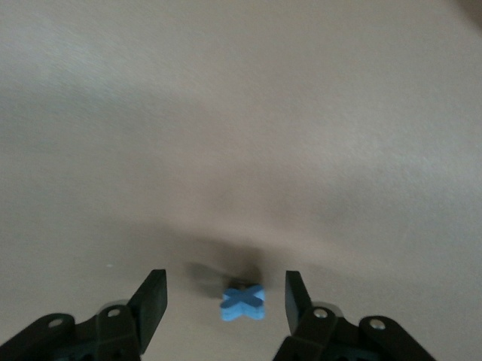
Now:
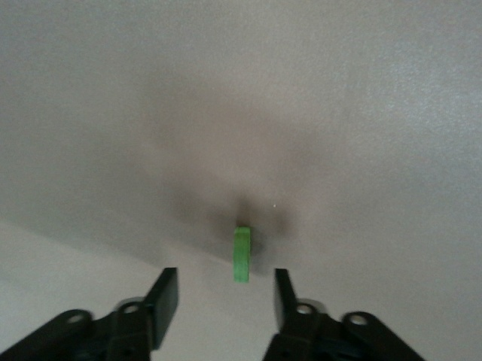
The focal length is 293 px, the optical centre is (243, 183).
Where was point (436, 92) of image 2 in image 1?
hidden
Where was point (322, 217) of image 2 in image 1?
out of view
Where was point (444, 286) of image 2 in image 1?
out of view
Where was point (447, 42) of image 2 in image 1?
hidden
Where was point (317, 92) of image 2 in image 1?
[219, 326]
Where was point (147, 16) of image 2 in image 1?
[85, 296]
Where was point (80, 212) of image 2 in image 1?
out of view
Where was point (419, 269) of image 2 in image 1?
out of view
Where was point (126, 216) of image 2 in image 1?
out of view
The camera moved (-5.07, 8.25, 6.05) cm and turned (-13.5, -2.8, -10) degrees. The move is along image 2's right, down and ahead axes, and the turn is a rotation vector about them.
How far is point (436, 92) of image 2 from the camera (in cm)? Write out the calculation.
Same point in image 1: hidden, so can't triangulate
Estimated depth: about 12.9 cm
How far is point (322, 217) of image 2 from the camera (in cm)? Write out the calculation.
Same point in image 1: out of view, so can't triangulate
Estimated depth: about 15.7 cm
